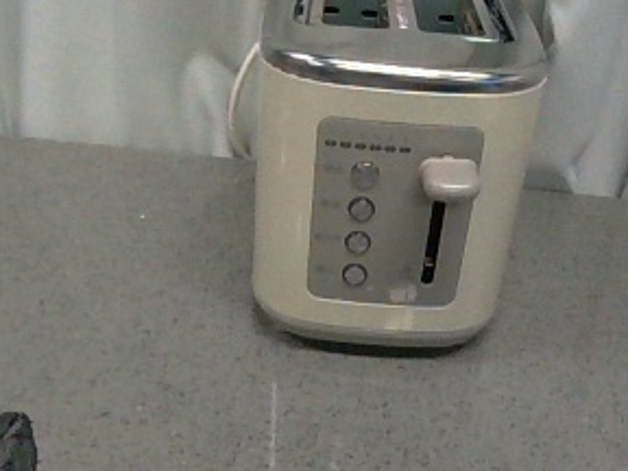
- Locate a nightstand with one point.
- Not in frame
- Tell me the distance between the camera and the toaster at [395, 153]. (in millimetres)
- 442 millimeters
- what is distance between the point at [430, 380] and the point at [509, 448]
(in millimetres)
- 65 millimeters
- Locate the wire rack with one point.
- Not found
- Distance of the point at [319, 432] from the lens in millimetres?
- 460 millimeters
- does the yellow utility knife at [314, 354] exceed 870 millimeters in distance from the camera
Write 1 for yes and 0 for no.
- Not in this picture
